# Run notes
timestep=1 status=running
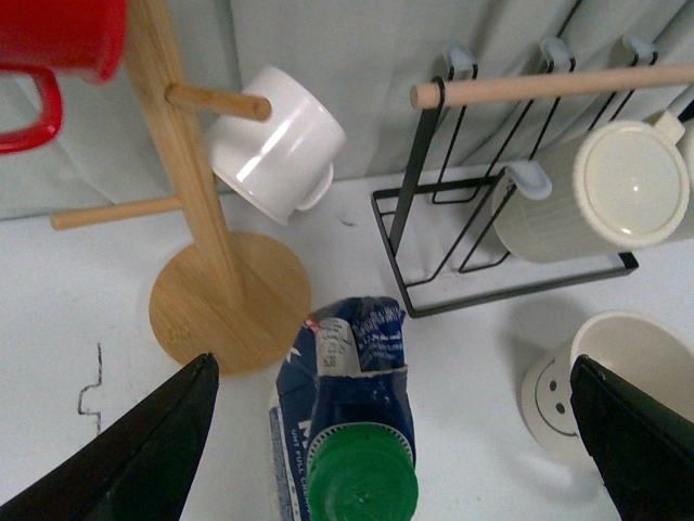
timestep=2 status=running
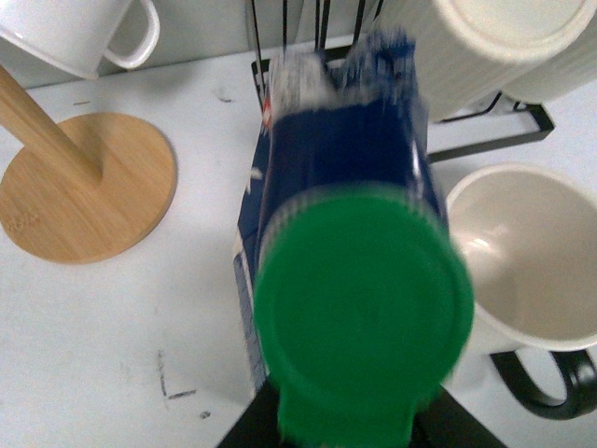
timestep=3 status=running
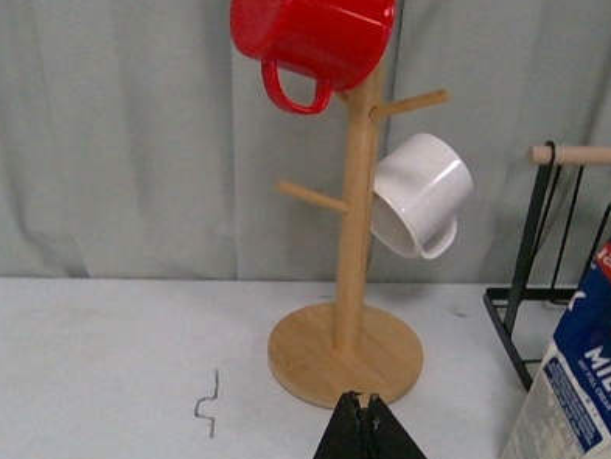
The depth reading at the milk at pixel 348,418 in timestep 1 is 118 millimeters.
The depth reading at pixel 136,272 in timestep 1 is 361 millimeters.
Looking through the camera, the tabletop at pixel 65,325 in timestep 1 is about 334 millimeters away.
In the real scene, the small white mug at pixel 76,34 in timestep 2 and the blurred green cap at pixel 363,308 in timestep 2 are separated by 196 millimeters, point to point.
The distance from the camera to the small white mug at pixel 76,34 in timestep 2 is 174 millimeters.
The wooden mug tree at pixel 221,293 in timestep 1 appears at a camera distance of 319 millimeters.
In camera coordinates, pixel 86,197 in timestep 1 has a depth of 360 millimeters.
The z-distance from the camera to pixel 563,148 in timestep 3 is 448 millimeters.
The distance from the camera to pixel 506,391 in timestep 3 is 481 millimeters.
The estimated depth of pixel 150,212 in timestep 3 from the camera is 546 millimeters.
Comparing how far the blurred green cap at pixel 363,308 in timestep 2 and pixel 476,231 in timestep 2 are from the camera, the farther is pixel 476,231 in timestep 2.
